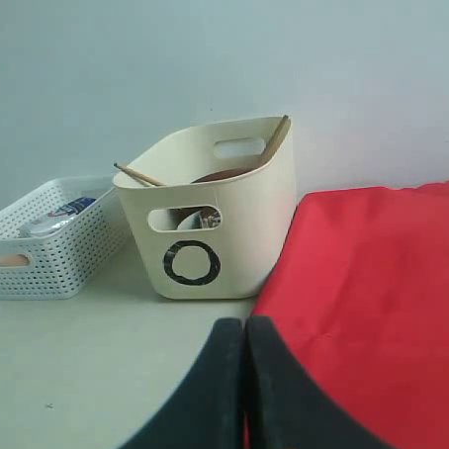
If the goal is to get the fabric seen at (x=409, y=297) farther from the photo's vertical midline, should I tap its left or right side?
left
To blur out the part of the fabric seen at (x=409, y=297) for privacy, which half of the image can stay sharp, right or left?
left
